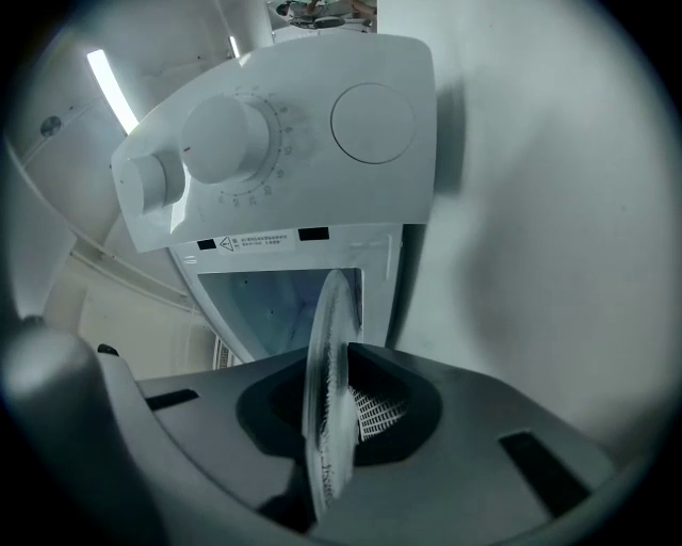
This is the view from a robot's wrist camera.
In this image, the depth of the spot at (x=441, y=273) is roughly 9.4 cm.
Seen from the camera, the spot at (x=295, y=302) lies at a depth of 46.5 cm.
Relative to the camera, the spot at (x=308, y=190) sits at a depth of 6.7 cm.
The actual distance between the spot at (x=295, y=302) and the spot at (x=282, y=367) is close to 41.3 cm.
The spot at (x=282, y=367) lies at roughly 7.0 cm from the camera.
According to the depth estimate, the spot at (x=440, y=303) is 9.5 cm from the camera.
